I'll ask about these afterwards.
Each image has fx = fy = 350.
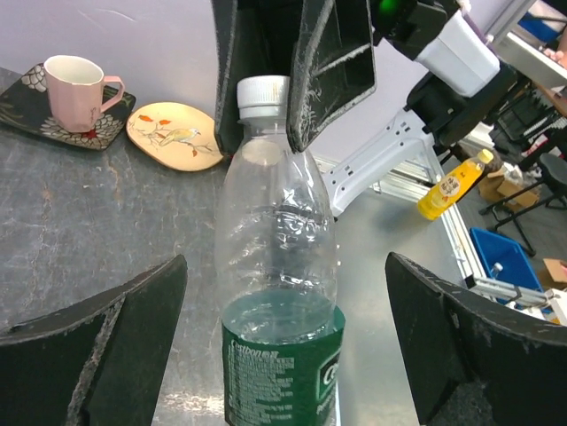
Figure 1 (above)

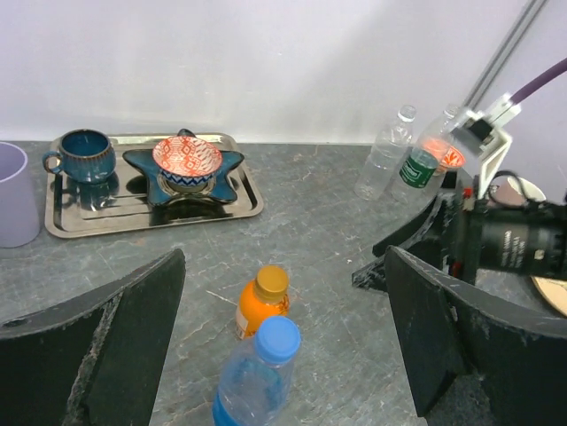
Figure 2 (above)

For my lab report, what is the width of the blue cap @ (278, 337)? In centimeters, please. 3.1
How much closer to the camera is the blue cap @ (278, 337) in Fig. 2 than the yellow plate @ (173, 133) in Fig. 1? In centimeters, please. 47.9
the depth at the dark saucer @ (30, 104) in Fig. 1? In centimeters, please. 61.9
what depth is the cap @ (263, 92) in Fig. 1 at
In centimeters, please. 14.9
